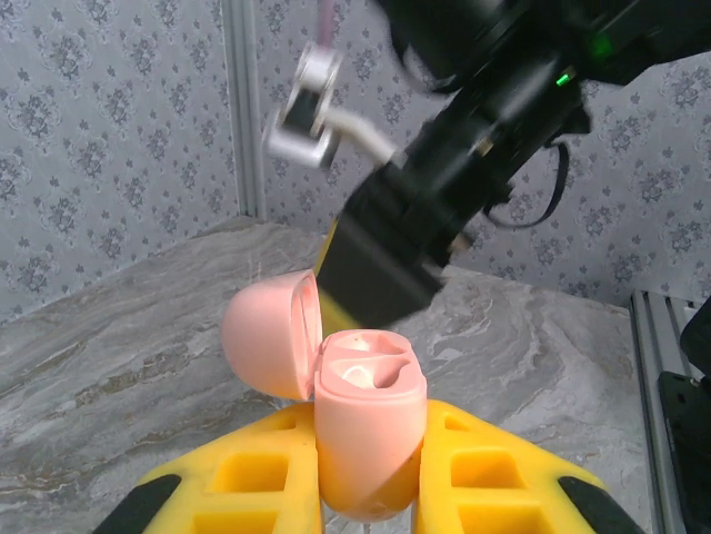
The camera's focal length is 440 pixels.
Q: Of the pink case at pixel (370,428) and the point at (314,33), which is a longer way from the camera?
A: The point at (314,33).
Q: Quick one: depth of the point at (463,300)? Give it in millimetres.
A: 633 millimetres.
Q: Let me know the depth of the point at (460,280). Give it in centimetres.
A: Close to 68.4 centimetres.
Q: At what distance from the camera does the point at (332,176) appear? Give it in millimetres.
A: Roughly 861 millimetres from the viewpoint.
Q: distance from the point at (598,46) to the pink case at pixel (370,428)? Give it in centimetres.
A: Roughly 20.2 centimetres.
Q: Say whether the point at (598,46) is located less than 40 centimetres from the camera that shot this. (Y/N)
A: Y
